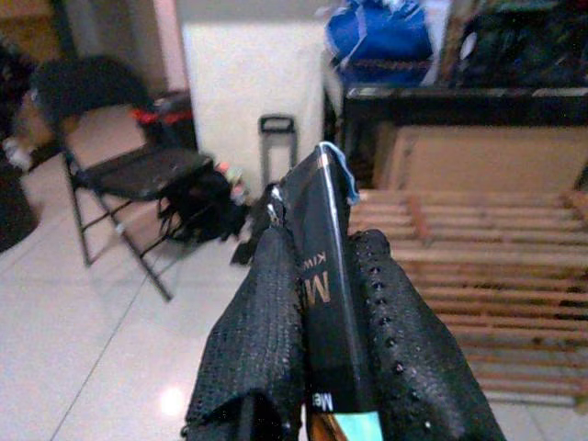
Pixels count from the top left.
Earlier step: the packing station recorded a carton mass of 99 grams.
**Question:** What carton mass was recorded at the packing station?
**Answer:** 99 grams

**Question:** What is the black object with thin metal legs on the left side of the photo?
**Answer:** A folding chair

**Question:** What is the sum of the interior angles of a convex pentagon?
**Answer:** The interior angles of a convex pentagon sum to 540 degrees.

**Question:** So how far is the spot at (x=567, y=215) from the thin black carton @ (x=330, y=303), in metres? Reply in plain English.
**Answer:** The thin black carton @ (x=330, y=303) lies at a distance from the spot at (x=567, y=215) of about 0.927 m.

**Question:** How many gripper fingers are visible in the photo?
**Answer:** Two

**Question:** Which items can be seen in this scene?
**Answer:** Black carton, folding chair, slatted wooden rack, blue bag

